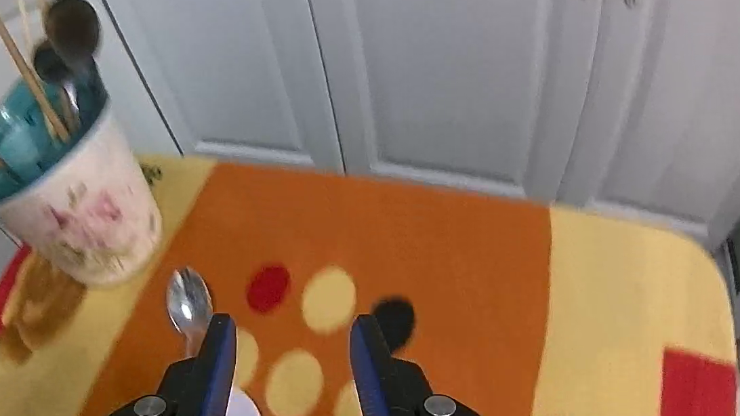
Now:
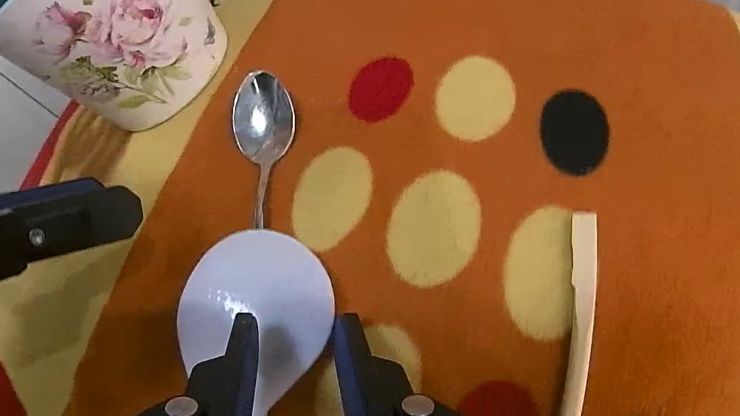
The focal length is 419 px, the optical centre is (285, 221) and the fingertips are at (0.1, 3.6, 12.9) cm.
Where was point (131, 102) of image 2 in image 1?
[91, 270]
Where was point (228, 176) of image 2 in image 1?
[163, 338]
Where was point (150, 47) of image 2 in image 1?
[110, 239]
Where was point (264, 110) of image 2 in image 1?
[189, 296]
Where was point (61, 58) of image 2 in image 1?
[48, 239]
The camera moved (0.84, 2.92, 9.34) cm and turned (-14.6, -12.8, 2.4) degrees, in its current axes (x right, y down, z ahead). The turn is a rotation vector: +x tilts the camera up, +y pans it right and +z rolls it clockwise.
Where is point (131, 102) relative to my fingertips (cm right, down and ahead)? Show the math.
Match in image 1: (91, 270)
Lens distortion: too large to triangulate
Depth ~ 20.4 cm
Right of the camera ~ -8.1 cm
Down from the camera ~ -6.3 cm
Offset = (right, down, depth) - fingertips = (-8.1, -6.3, 20.4) - (0.1, 3.6, 12.9) = (-8.2, -9.9, 7.5) cm
Between the fingers? no
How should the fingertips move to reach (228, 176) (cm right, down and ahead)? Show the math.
Match in image 1: (163, 338)
Lens distortion: too large to triangulate
Depth ~ 18.0 cm
Right of the camera = (x - centre x) * depth / focal length = (228 - 285) * 18.0 / 419 = -2.4 cm
Down from the camera = (y - centre y) * depth / focal length = (176 - 221) * 18.0 / 419 = -1.9 cm
Offset = (right, down, depth) - fingertips = (-2.4, -1.9, 18.0) - (0.1, 3.6, 12.9) = (-2.5, -5.5, 5.1) cm
Between the fingers? no
